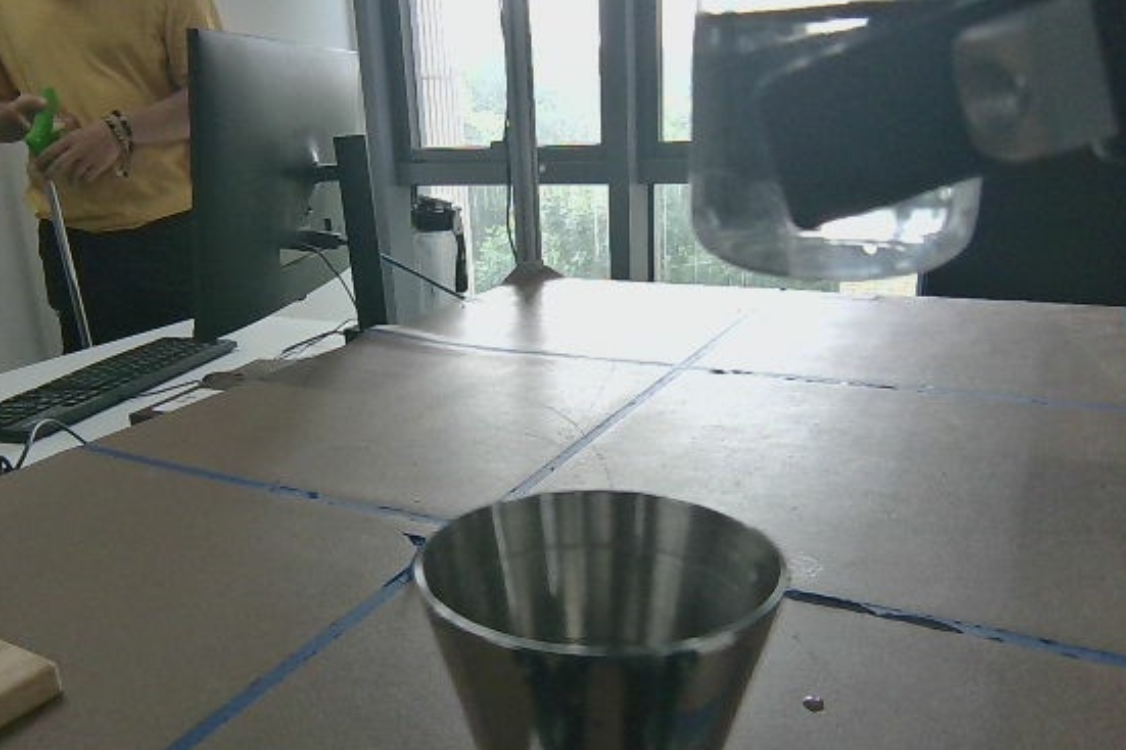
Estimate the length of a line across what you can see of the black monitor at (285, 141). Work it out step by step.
Physical size ≈ 31.0 cm
Opposite edges: (283, 41), (289, 303)
Apparent size = sqrt((289 - 283)^2 + (303 - 41)^2) = 262 px
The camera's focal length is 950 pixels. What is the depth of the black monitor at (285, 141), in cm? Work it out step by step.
Depth = focal length * physical size / apparent size = 950 * 31.0 / 262 = 112.4 cm
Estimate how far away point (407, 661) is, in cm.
48.3
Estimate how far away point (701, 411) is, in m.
0.833
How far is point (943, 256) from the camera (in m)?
0.136
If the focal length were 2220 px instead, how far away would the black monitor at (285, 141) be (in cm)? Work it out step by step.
Depth = focal length * physical size / apparent size = 2220 * 31.0 / 262 = 262.7 cm
